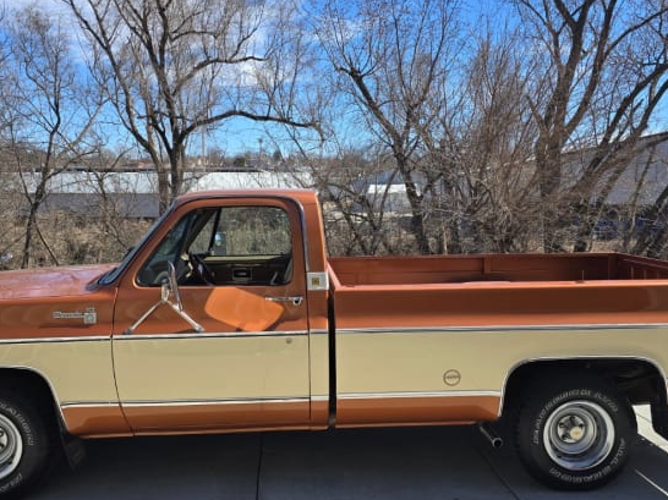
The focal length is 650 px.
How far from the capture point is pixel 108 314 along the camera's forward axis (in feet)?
12.3

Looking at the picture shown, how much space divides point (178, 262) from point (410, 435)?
2.30 metres

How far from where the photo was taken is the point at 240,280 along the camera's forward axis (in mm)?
4625

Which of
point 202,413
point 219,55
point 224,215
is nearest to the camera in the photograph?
point 202,413

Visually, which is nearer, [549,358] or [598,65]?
[549,358]

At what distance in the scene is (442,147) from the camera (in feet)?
36.5

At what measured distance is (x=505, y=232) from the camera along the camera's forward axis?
10.9m

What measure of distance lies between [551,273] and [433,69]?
654cm

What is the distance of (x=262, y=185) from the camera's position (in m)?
12.7

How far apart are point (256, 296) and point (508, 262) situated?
2.70 metres

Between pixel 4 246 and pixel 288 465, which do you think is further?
pixel 4 246

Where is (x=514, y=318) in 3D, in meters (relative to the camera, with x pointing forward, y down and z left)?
(3.88, 0.41, -1.07)

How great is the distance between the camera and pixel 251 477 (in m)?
4.29

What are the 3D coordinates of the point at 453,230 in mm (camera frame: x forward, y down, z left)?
(11351, -341, -2069)

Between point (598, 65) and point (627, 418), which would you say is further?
point (598, 65)

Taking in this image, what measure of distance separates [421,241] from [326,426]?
26.4 ft

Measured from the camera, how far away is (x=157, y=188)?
49.7 feet

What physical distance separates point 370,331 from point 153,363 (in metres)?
1.27

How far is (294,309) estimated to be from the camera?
3.82 m

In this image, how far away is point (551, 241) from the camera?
11339 millimetres

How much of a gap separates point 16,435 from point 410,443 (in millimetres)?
2700

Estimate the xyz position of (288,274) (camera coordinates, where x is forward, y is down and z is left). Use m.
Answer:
(3.92, 0.15, 0.28)

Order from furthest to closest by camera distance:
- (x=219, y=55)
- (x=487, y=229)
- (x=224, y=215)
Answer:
(x=219, y=55)
(x=487, y=229)
(x=224, y=215)
